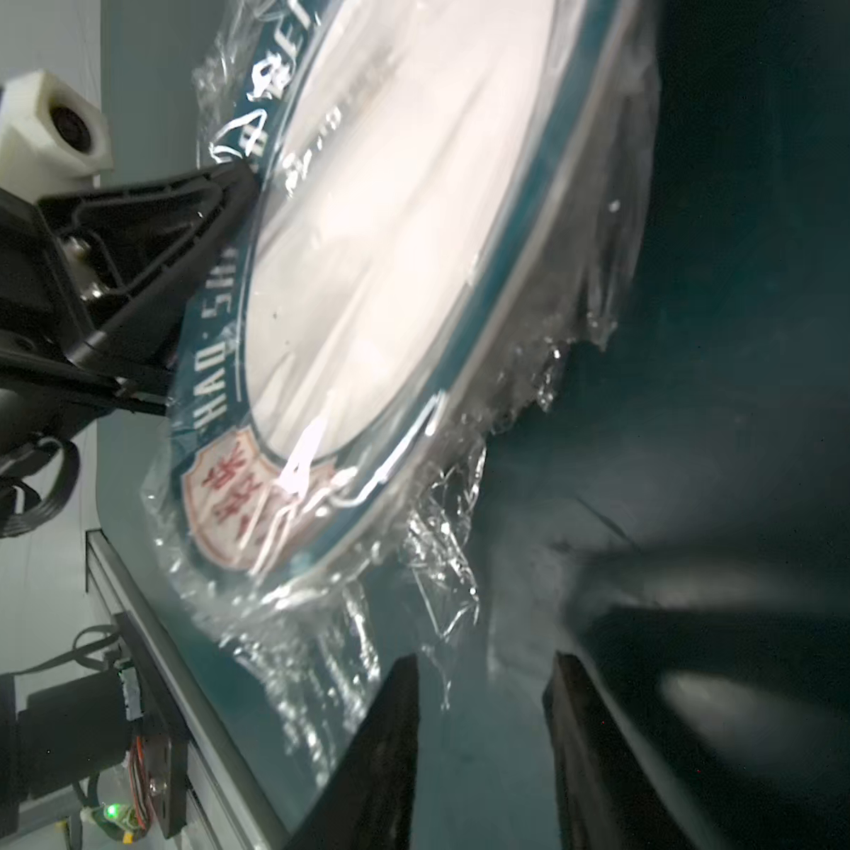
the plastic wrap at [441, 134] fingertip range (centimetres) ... 10.9
